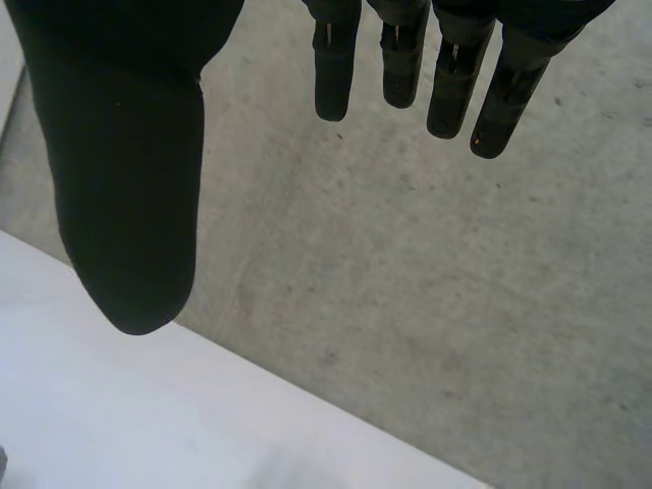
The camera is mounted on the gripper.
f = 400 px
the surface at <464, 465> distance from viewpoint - 0.655 metres
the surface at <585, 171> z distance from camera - 0.602 metres
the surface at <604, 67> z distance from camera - 0.593 metres
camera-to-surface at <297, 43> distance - 0.683 metres
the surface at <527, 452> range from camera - 0.635 metres
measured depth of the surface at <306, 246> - 0.694 metres
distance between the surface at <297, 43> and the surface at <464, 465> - 0.759 metres
